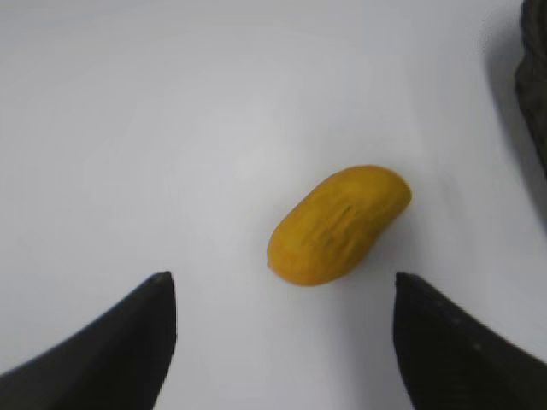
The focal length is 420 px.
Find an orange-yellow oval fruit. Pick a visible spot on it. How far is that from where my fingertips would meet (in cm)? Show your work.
Where the fingertips would meet: at (283, 306), depth ≈ 12.0 cm
Orange-yellow oval fruit: at (339, 224), depth ≈ 28.3 cm
Ahead = object depth − fingertip depth = 28.3 − 12.0 = 16.3 cm
Right of the fingertips ≈ 4.1 cm
Down from the fingertips ≈ -1.1 cm
Distance = √(ahead² + right² + down²) = √(16.3² + 4.1² + (-1.1)²) = 16.8 cm
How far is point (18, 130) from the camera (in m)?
0.356
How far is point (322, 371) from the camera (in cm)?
33.5
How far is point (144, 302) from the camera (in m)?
0.098
